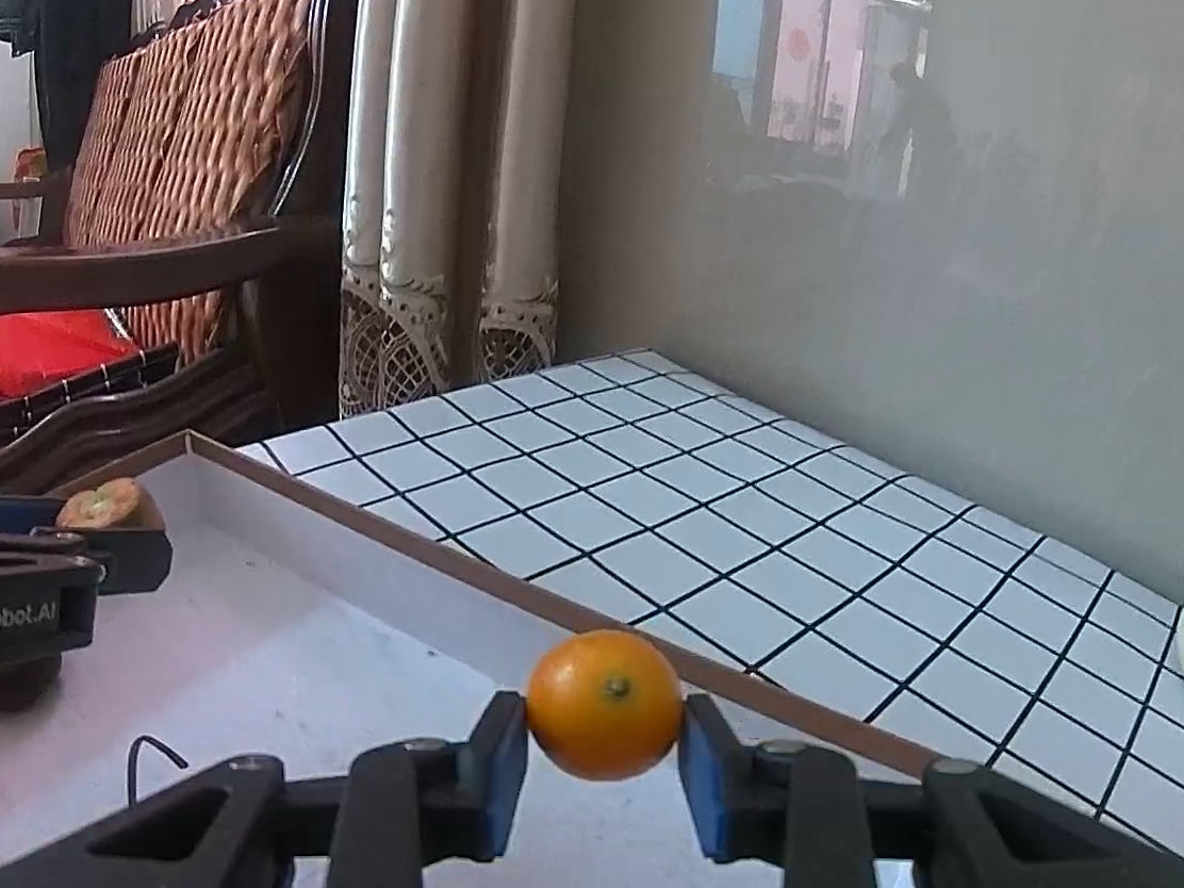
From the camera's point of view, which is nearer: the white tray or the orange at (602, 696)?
the orange

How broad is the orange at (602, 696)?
2.7 centimetres

